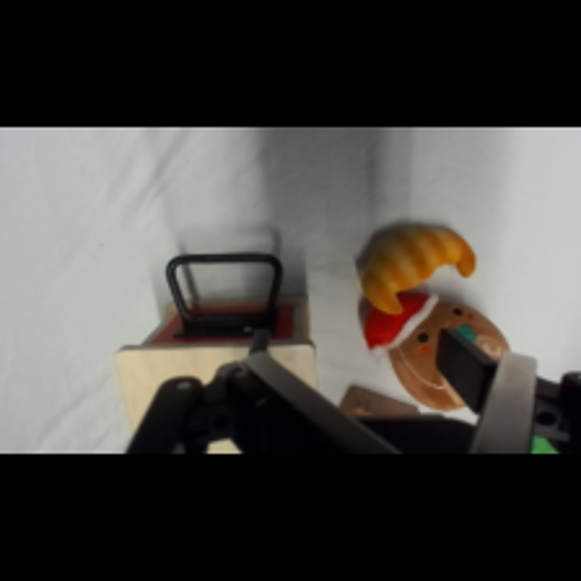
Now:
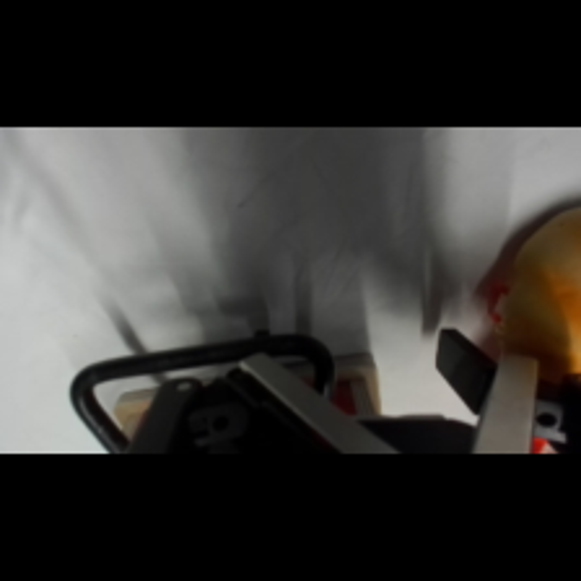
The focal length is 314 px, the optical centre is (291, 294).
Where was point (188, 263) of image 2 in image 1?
[224, 229]
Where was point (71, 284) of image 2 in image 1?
[166, 231]
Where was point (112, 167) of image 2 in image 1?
[203, 181]
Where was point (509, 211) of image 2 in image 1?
[372, 227]
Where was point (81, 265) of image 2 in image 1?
[174, 223]
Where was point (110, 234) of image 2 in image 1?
[192, 210]
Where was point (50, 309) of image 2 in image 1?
[151, 243]
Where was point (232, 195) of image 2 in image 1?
[250, 201]
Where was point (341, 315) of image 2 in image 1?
[293, 269]
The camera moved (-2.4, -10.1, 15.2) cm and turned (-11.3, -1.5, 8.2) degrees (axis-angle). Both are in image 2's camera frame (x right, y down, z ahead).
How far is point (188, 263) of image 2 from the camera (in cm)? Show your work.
Same point in image 1: (224, 229)
Lens distortion: small
Without the rotation = (224, 229) rotated by (11.3, 1.5, -8.2) degrees = (215, 172)
Shift in y = 172 - 263 = -91 px
Pixels from centre = 172 - 294 = -122 px
Depth = (focal length × move down - pixels from centre × move ahead) / shift = (314 × (-10.1) - (-122) × 15.2) / (-91) = (-3171.4 - (-1854.4)) / (-91) = -1317 / (-91) = 14.5 cm
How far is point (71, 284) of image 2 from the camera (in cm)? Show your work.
Same point in image 1: (166, 231)
Lens distortion: small
Without the rotation = (166, 231) rotated by (11.3, 1.5, -8.2) degrees = (156, 184)
Shift in y = 184 - 284 = -100 px
Pixels from centre = 184 - 294 = -110 px
Depth = (focal length × move down - pixels from centre × move ahead) / shift = (314 × (-10.1) - (-110) × 15.2) / (-100) = (-3171.4 - (-1672)) / (-100) = -1499.4 / (-100) = 15.0 cm
